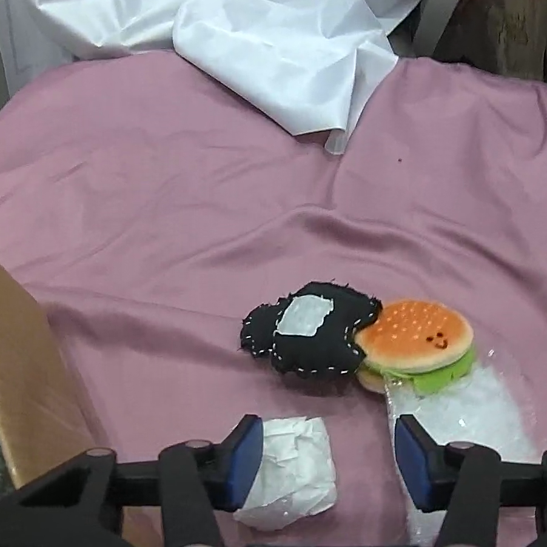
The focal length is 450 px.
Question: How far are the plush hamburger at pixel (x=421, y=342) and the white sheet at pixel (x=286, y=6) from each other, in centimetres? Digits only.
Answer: 48.1

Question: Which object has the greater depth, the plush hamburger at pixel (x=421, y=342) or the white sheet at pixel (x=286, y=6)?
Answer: white sheet

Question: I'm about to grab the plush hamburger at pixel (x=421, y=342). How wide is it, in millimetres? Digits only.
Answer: 51

